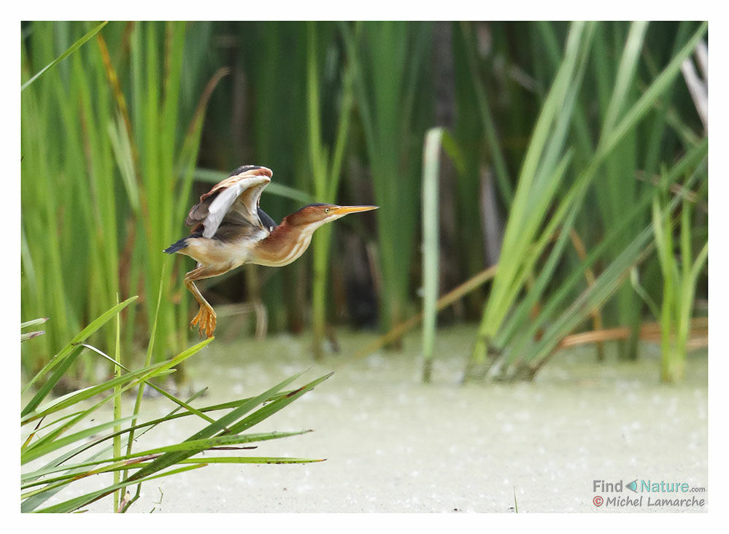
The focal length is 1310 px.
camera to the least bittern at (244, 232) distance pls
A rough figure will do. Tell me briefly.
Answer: Estimated at 1.4 metres.
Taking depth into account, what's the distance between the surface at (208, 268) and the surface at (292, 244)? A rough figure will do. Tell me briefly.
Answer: Best guess: 0.1 metres.
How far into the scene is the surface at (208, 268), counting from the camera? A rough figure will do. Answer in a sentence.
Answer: The depth is 1.4 metres.
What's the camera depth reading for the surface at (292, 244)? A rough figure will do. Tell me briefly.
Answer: Around 1.3 metres.
